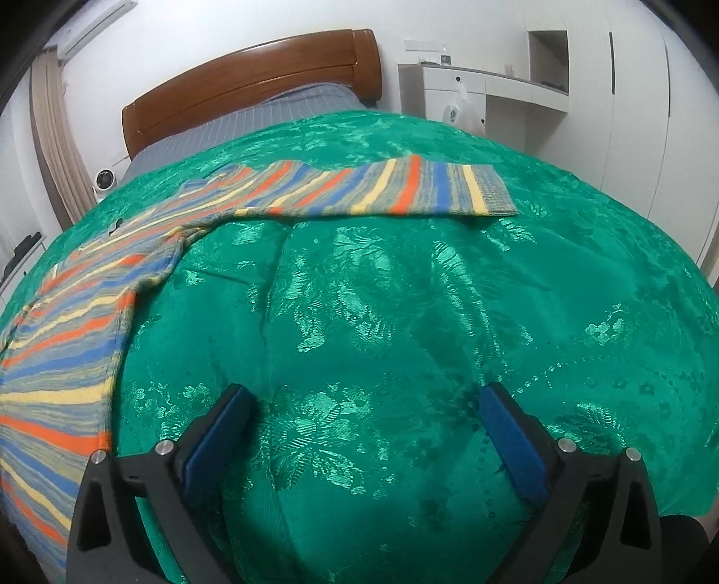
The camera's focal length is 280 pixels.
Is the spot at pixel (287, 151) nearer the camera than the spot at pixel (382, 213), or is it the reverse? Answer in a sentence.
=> Looking at the spot at pixel (287, 151) and the spot at pixel (382, 213), the camera sits closer to the spot at pixel (382, 213).
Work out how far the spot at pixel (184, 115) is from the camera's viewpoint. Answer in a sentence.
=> The camera is separated from the spot at pixel (184, 115) by 114.5 centimetres.
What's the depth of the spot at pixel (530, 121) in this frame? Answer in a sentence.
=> Relative to the camera, the spot at pixel (530, 121) sits at a depth of 145.2 centimetres.
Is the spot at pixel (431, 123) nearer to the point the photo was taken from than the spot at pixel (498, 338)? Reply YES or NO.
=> NO
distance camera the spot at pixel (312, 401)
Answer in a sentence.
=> The depth at the spot at pixel (312, 401) is 9.1 centimetres.
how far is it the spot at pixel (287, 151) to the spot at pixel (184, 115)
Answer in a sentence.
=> From the spot at pixel (287, 151) to the spot at pixel (184, 115) it is 161.1 centimetres.
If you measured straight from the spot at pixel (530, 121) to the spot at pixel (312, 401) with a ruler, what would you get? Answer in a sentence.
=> The segment joining the spot at pixel (530, 121) and the spot at pixel (312, 401) has a length of 238.2 centimetres.
